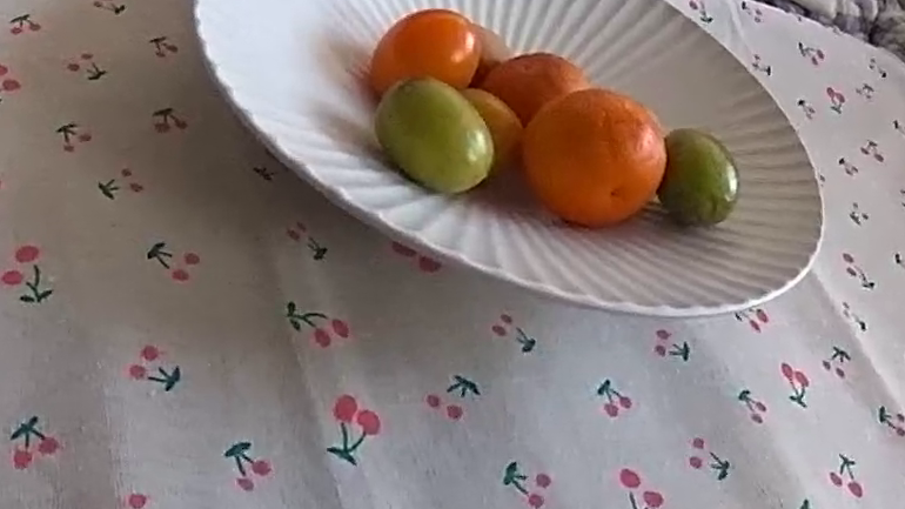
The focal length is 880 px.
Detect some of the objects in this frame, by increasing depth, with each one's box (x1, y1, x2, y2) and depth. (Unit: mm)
green fruit: [375, 78, 494, 194]; 231 mm
orange fruit: [522, 88, 666, 227]; 241 mm
green fruit: [658, 128, 739, 227]; 249 mm
orange fruit: [463, 87, 523, 176]; 256 mm
orange fruit: [368, 9, 480, 95]; 260 mm
orange fruit: [478, 53, 589, 127]; 270 mm

